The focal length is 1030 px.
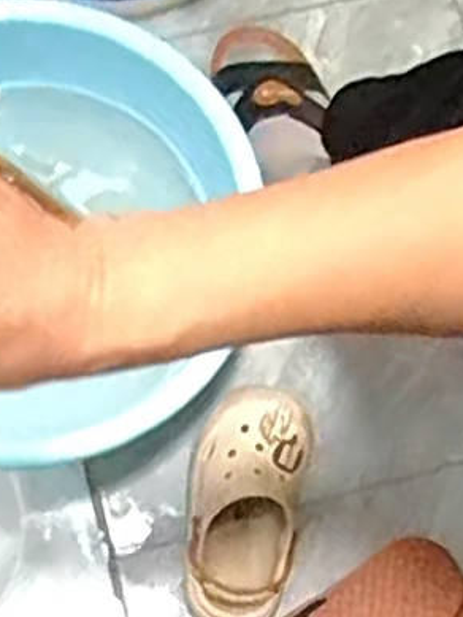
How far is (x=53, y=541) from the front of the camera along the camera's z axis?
73.1 cm

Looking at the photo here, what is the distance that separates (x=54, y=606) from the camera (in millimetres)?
716

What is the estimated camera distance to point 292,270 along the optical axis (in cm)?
31.4

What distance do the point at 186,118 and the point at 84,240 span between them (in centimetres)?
43.5

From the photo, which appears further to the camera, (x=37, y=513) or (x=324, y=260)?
(x=37, y=513)

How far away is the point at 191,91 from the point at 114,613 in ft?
1.218

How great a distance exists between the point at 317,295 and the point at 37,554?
48.0cm

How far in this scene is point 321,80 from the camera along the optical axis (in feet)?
2.796

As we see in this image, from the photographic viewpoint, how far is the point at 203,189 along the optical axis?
0.772m

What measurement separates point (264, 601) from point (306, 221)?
425 millimetres

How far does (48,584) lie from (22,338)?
1.568 feet

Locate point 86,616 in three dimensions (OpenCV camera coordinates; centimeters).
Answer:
(-10.4, 22.0, 71.6)

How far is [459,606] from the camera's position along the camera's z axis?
0.709 metres

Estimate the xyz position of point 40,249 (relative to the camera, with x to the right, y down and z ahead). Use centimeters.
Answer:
(-5.6, -1.7, 30.0)

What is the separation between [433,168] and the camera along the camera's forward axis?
325 mm

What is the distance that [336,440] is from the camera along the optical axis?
767 millimetres

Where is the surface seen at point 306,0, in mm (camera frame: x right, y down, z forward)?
(60, -250, 878)

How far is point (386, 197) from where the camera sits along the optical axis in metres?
0.319

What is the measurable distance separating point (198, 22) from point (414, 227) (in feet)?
1.950

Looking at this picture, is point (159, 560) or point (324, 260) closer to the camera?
point (324, 260)
